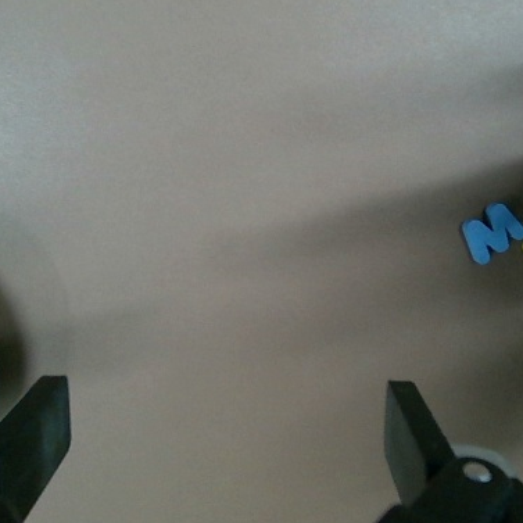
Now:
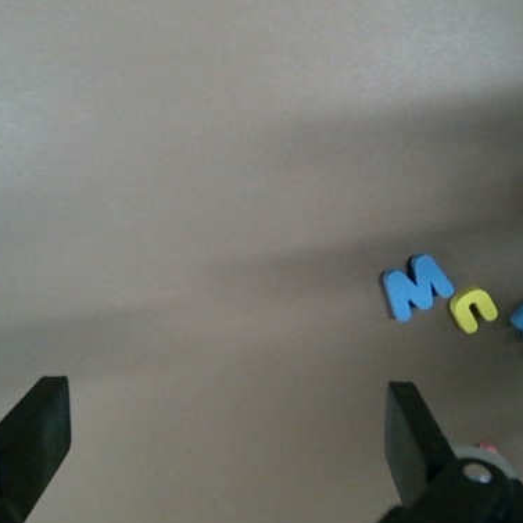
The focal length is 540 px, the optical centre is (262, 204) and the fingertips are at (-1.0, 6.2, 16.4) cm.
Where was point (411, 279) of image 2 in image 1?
[487, 226]
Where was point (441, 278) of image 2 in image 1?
[515, 223]
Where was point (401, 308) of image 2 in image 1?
[480, 253]
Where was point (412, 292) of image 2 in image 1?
[489, 237]
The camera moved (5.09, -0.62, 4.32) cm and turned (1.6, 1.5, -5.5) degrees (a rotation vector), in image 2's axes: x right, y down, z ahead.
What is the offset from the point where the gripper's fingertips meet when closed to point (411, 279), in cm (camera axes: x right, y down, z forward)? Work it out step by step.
Same point in image 1: (487, 226)
Lens distortion: small
Without the rotation = (487, 226) rotated by (-1.6, -1.5, 5.5) degrees = (467, 261)
Parallax in x = 467 - 411 = 56 px
Pixels from centre = 467 - 262 = 205 px
Depth = (focal length · move right - pixels from centre · move ahead) / parallax = (540 · 5.09 - 205 · 4.32) / 56 = (2748.6 - 885.6) / 56 = 1863 / 56 = 33.3 cm
Right of the camera = (x - centre x) · depth / focal length = (411 - 262) · 33.3 / 540 = 9.2 cm
Down from the camera = (y - centre y) · depth / focal length = (279 - 204) · 33.3 / 540 = 4.6 cm
From the fingertips = (right, down, depth) - fingertips = (9.2, 4.6, 33.3) - (-1.0, 6.2, 16.4) = (10.2, -1.6, 16.9) cm
Between the fingers? no
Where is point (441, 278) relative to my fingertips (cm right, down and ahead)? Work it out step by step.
Same point in image 1: (515, 223)
Lens distortion: small
Without the rotation = (515, 223) rotated by (-1.6, -1.5, 5.5) degrees = (495, 261)
Parallax in x = 495 - 441 = 54 px
Pixels from centre = 495 - 262 = 233 px
Depth = (focal length · move right - pixels from centre · move ahead) / parallax = (540 · 5.09 - 233 · 4.32) / 54 = (2748.6 - 1006.56) / 54 = 1742.04 / 54 = 32.3 cm
Right of the camera = (x - centre x) · depth / focal length = (441 - 262) · 32.3 / 540 = 10.7 cm
Down from the camera = (y - centre y) · depth / focal length = (278 - 204) · 32.3 / 540 = 4.4 cm
From the fingertips = (right, down, depth) - fingertips = (10.7, 4.4, 32.3) - (-1.0, 6.2, 16.4) = (11.7, -1.8, 15.9) cm
Between the fingers? no
